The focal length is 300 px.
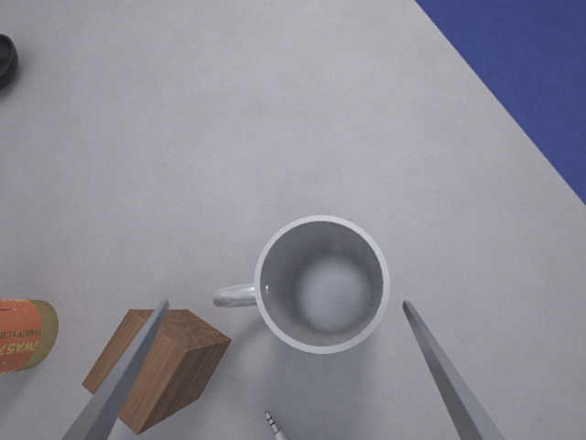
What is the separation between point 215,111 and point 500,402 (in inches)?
12.70

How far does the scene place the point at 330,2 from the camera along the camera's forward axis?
0.307 m

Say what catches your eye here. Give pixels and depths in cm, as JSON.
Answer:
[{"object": "block", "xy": [165, 365], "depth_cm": 16.3}, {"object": "mug", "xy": [317, 285], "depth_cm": 22.4}]

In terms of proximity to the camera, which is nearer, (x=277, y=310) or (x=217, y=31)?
(x=277, y=310)

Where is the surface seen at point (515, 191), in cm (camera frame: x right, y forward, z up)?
(16.6, 22.2, 2.2)

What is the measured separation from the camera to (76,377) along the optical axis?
0.792ft

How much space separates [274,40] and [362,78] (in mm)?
104

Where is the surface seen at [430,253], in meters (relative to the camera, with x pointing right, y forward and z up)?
(0.102, 0.220, -0.025)

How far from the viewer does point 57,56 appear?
361mm

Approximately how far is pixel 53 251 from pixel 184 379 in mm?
202

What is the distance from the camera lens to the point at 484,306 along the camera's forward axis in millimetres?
204

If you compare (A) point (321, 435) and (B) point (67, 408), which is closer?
(A) point (321, 435)

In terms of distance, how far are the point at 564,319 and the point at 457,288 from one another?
2.57 inches

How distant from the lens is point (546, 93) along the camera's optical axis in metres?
1.032

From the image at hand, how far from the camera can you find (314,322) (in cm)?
21.7

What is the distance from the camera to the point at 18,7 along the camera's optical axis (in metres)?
0.404

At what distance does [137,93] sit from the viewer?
0.319 metres

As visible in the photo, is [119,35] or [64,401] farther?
[119,35]
